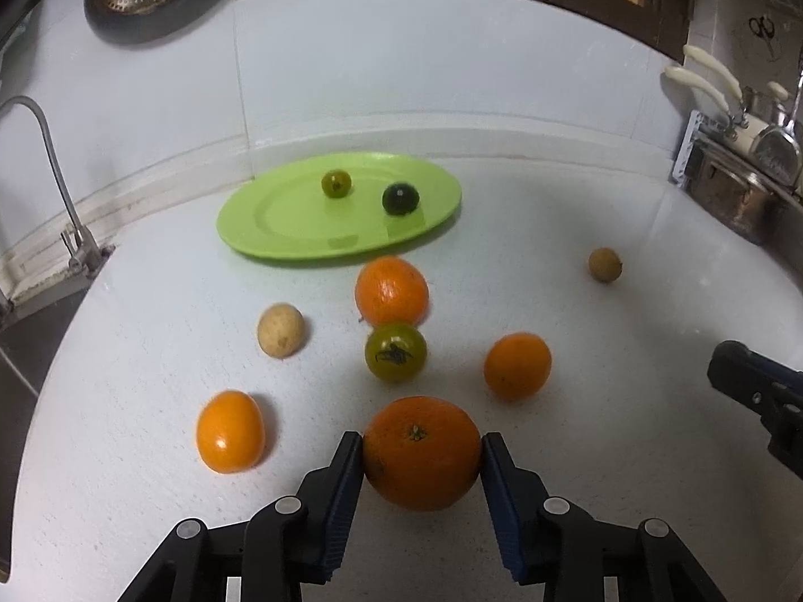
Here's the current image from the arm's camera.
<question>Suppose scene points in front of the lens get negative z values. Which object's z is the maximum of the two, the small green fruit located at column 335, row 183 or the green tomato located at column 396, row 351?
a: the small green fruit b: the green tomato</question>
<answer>b</answer>
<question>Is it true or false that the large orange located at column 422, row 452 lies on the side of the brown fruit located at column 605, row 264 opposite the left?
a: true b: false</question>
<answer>b</answer>
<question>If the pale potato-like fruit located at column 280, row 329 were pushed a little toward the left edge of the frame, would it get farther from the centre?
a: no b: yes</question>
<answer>b</answer>
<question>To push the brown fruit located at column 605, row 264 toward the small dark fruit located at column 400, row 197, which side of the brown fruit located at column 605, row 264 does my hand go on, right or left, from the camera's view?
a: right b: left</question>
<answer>a</answer>
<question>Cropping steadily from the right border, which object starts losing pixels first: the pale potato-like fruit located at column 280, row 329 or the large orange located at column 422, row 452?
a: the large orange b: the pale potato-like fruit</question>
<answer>a</answer>
